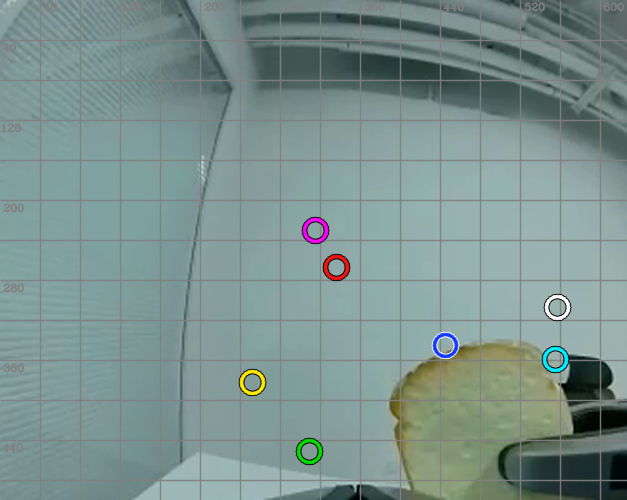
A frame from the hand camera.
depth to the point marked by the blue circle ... 1.3 meters.
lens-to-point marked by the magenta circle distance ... 1.5 meters.
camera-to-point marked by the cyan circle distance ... 1.2 meters.
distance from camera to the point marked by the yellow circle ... 1.3 meters.
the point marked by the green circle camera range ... 1.2 meters.
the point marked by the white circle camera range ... 1.2 meters.
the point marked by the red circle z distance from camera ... 1.4 meters.
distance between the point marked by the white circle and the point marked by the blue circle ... 0.7 meters.
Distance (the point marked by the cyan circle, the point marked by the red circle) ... 1.3 meters.
